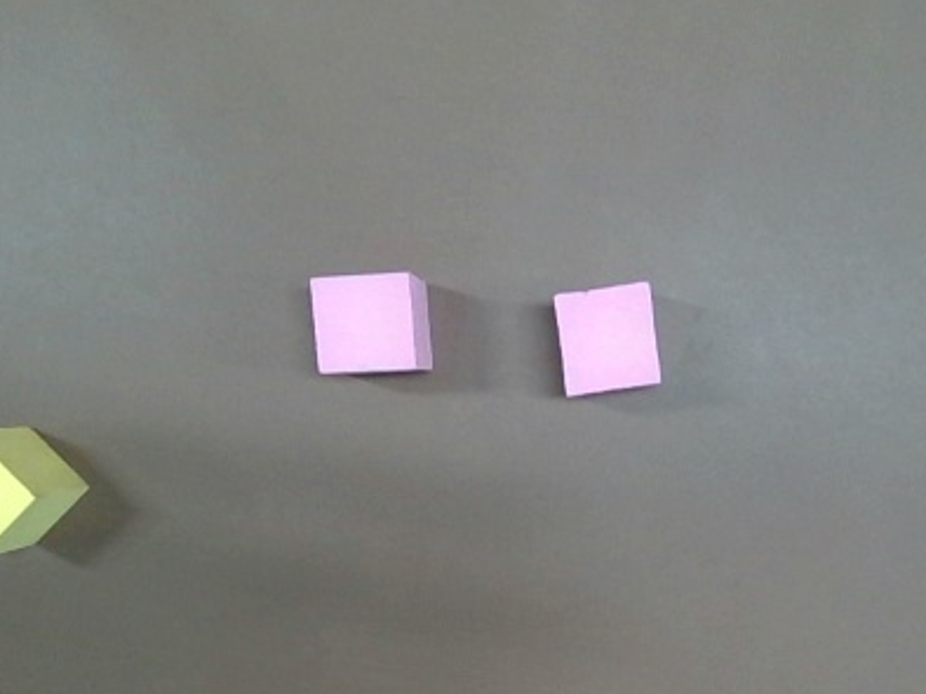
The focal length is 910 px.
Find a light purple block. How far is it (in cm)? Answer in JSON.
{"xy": [609, 342], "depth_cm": 56.6}
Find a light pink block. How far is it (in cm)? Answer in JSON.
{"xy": [367, 314], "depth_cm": 55.8}
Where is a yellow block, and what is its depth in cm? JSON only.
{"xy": [3, 488], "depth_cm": 56.4}
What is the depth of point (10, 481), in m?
0.56
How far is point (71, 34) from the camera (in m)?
0.60
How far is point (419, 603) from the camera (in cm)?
64.3
